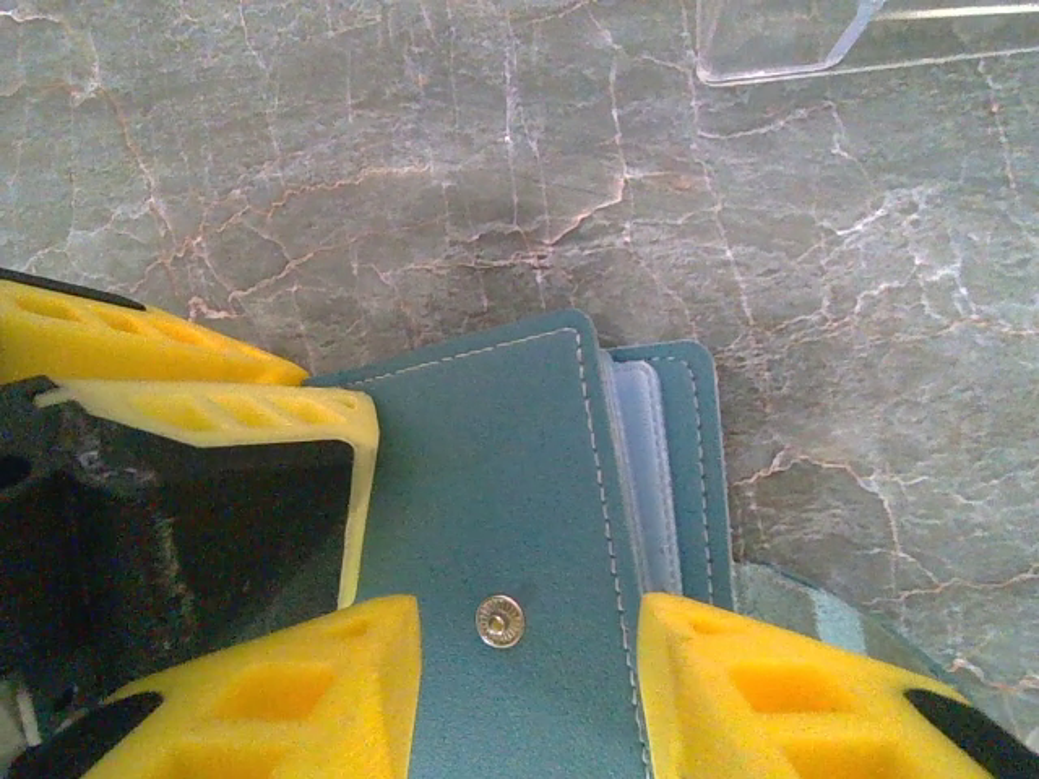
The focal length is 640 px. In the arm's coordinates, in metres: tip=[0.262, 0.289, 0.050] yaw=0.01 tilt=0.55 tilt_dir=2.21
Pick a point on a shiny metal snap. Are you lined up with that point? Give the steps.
Shiny metal snap: at (499, 615)
Where the gripper would land: (562, 586)
Offset right in the picture ~ -0.011 m
Offset up in the picture ~ -0.007 m
Picture right, in the arm's axes = (cos(yaw), sin(yaw)) = (cos(0.01), sin(0.01)) = (1.000, 0.010)
Picture up, in the arm's axes = (-sin(yaw), cos(yaw)) = (-0.010, 1.000)
Move = offset right * picture right + offset up * picture up = -0.011 * (1.000, 0.010) + (-0.007) * (-0.010, 1.000) = (-0.011, -0.007) m
New position = tip + move = (0.262, 0.289) + (-0.011, -0.007) = (0.251, 0.282) m
Distance to move = sqrt((-0.011)**2 + (-0.007)**2) = 0.013 m
Lined up (within 0.02 m)? 0.013 < 0.02, so yes
